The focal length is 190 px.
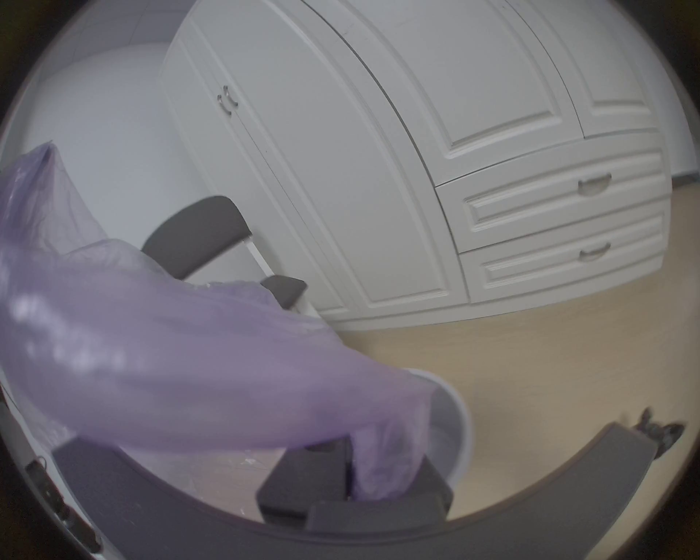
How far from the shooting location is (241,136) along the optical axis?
0.486 metres

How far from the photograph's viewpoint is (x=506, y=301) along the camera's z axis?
477mm

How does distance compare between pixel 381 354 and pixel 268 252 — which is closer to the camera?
pixel 381 354

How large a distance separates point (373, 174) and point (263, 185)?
389mm

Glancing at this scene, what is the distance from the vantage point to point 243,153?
1.723 ft

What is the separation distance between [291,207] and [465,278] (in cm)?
58.6

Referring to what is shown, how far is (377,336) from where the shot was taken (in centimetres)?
76.3

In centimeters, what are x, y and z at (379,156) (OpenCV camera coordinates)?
(7.1, -29.6, 40.1)

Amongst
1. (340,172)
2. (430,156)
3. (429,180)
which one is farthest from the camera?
(340,172)

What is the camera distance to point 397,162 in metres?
0.394

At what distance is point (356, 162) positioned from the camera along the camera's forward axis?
428 mm

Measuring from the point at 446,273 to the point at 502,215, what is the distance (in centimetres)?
21.9

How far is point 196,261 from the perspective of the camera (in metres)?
0.498

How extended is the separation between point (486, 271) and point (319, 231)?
51.6cm

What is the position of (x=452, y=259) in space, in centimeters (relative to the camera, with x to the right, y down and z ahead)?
(28.0, -5.7, 47.7)

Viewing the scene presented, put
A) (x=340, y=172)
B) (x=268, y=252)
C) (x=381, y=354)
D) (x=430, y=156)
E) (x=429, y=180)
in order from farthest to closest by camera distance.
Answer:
(x=268, y=252) > (x=381, y=354) > (x=340, y=172) > (x=429, y=180) > (x=430, y=156)

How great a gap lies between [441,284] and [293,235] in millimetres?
526

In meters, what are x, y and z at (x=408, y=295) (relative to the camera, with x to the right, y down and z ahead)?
(0.195, 0.049, 0.613)

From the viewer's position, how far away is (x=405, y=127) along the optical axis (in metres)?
0.339

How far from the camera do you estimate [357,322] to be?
32.05 inches

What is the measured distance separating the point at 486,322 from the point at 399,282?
32.2cm

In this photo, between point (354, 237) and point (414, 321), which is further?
point (414, 321)

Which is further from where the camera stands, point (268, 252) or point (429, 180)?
point (268, 252)
